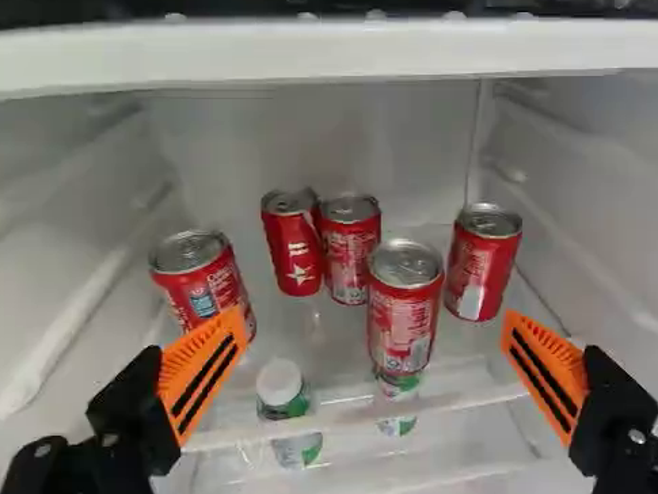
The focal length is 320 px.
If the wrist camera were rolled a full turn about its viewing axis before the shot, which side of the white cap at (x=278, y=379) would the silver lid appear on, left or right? Right.
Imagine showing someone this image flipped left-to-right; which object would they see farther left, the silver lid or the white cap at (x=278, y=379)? The silver lid.
